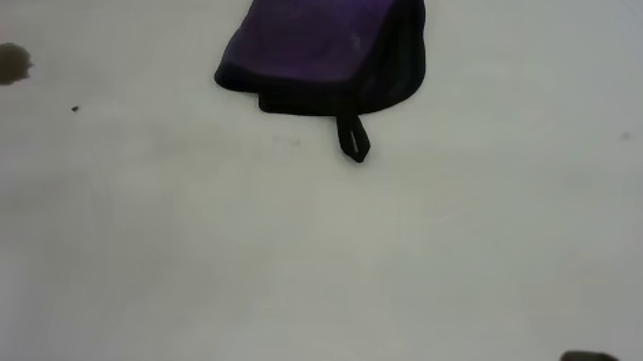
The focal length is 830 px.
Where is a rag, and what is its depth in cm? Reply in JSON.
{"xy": [322, 49], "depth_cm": 57.9}
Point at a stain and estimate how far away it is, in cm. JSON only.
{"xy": [4, 63], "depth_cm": 58.4}
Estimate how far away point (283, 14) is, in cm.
59.6
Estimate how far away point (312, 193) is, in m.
0.533
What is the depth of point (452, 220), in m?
0.523
